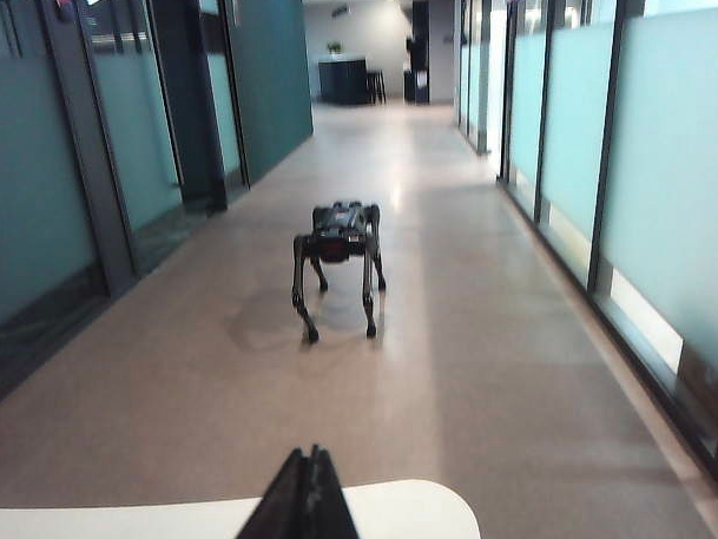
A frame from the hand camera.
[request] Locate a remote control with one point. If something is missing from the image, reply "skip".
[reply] skip
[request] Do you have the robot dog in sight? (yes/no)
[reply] Yes
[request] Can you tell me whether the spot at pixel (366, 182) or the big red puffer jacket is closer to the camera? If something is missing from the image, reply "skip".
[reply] skip
